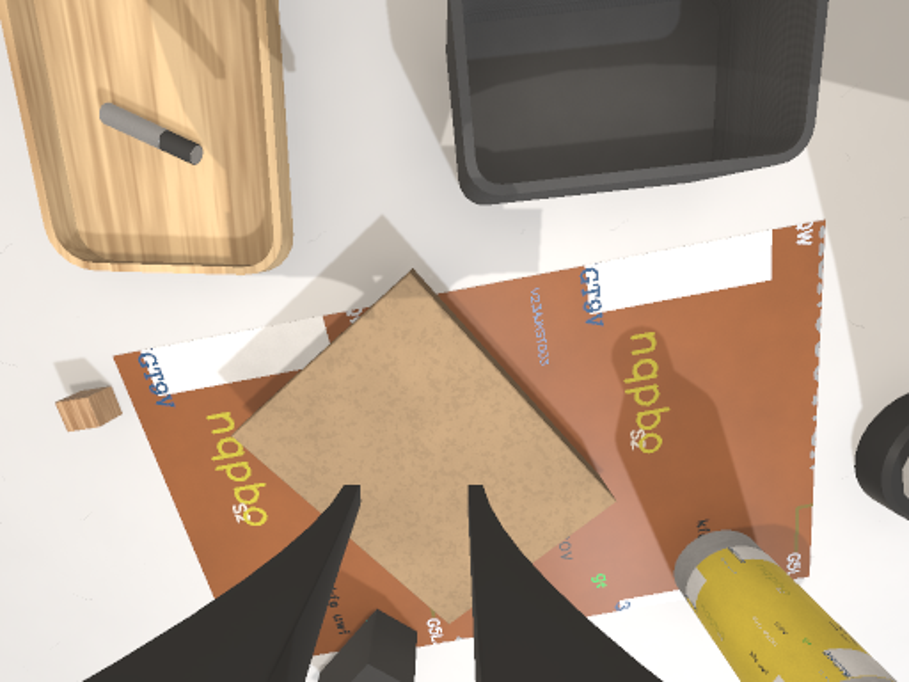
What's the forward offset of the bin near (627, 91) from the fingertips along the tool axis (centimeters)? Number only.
13.7
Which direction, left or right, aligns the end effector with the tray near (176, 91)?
left
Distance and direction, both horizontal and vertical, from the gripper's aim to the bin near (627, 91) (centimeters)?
right by 9.9; up by 14.0
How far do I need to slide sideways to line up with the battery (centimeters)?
left by 13.6
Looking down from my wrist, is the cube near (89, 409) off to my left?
Yes.
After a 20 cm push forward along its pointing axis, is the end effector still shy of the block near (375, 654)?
No.
